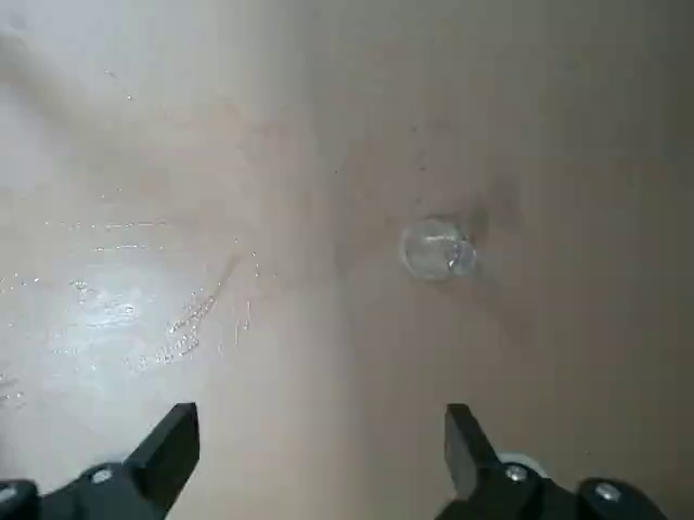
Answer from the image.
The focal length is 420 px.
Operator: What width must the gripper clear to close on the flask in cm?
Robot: Maybe 10.8 centimetres.
